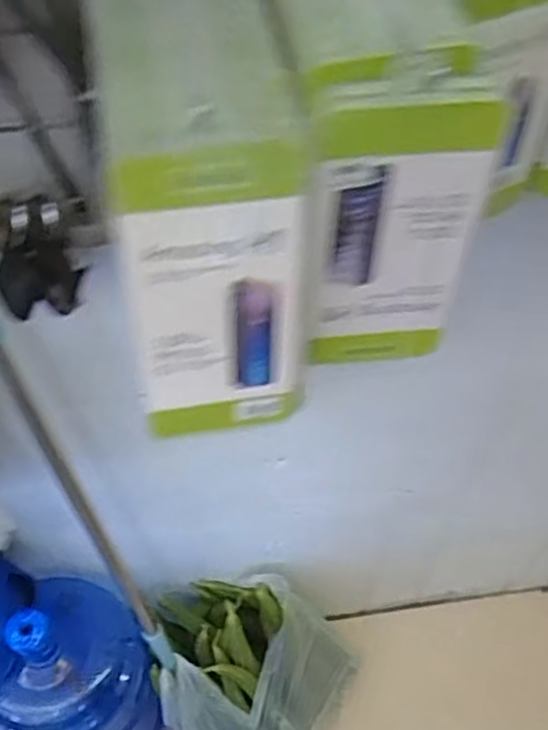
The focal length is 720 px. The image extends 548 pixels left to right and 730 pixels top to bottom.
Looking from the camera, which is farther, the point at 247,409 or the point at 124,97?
the point at 247,409

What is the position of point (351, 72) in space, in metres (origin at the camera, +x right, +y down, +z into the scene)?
(0.035, -0.126, 0.365)

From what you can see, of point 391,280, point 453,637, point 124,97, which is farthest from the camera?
point 453,637

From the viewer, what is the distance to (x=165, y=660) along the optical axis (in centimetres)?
103.8

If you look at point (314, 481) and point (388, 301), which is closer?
point (388, 301)

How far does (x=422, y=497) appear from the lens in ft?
3.491

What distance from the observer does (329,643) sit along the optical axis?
1.136 m

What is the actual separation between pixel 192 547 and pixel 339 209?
2.612 feet

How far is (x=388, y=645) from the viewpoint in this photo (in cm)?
129.6

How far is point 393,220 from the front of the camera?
398mm

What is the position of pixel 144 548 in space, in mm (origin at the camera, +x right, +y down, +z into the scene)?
(-198, 282, 1061)

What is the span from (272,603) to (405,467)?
30.0cm

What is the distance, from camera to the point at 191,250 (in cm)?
36.2

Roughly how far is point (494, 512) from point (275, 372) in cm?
79.5

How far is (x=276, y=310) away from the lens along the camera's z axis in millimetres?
398

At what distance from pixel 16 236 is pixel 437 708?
108.8 centimetres

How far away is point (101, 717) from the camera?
94.8cm

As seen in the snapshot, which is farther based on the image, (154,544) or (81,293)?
(154,544)

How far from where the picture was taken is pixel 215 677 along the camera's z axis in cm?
104.5

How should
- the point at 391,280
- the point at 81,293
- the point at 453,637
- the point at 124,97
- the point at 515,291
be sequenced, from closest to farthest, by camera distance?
the point at 124,97, the point at 391,280, the point at 81,293, the point at 515,291, the point at 453,637

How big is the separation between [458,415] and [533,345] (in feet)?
0.466

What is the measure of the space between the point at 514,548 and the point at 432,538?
0.168 m

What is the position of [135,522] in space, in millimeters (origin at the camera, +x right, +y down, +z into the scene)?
(-200, 230, 1009)
